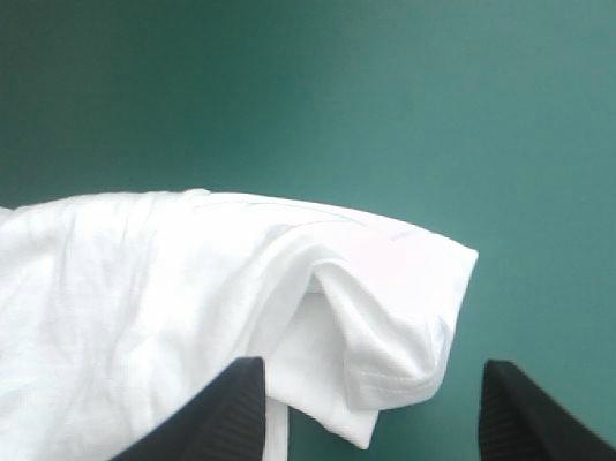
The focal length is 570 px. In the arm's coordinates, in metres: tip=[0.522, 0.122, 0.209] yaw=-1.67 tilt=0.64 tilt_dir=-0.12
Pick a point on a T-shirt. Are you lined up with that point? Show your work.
T-shirt: at (134, 294)
Spot straight below the gripper: (364, 404)
Offset right in the picture ≈ -0.095 m
Offset up in the picture ≈ 0.042 m
Picture right, in the arm's axes = (cos(yaw), sin(yaw)) = (cos(-1.67), sin(-1.67)) = (-0.099, -0.995)
Picture up, in the arm's axes = (-sin(yaw), cos(yaw)) = (0.995, -0.099)
Move = offset right × picture right + offset up × picture up = -0.095 × (-0.099, -0.995) + 0.042 × (0.995, -0.099) = (0.051, 0.090) m
Target = tip + move = (0.522, 0.122) + (0.051, 0.090) = (0.573, 0.212) m
Distance to move = √(0.051² + 0.090²) = 0.103 m
Lined up (within 0.02 m)? 0.103 ≥ 0.02, so no
